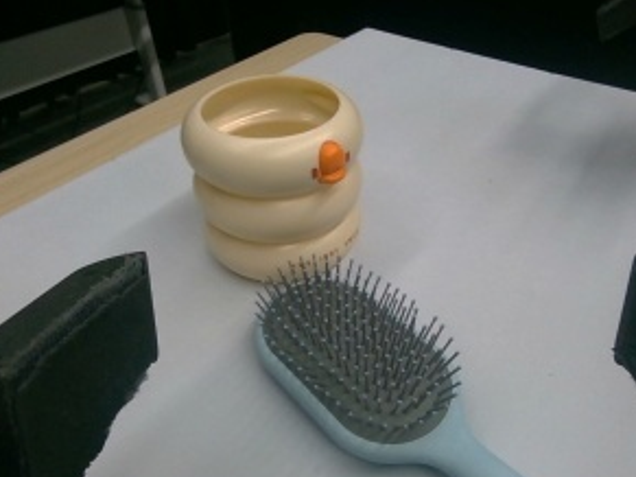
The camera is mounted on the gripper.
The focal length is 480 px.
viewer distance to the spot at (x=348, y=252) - 322 mm
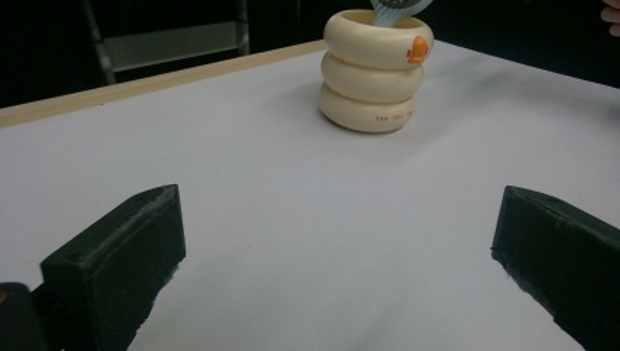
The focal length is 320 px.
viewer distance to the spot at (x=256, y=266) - 191 mm
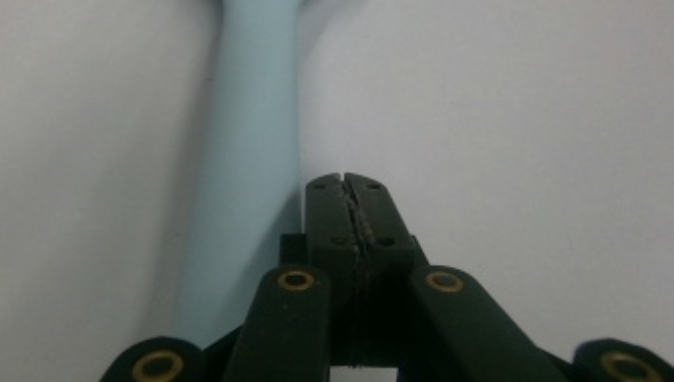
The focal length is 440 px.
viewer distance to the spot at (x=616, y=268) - 135 mm
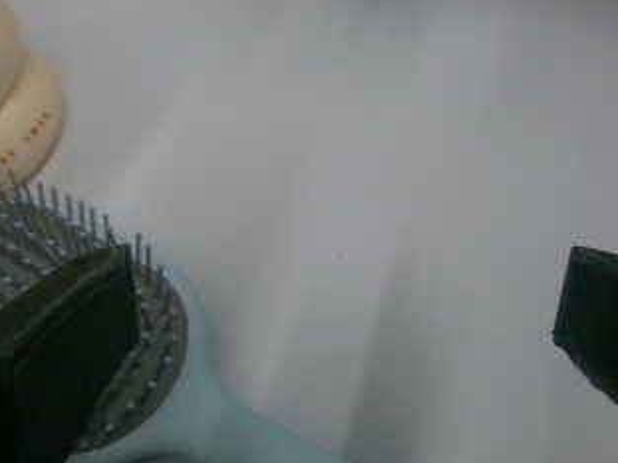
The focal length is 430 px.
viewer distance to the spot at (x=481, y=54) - 236 mm
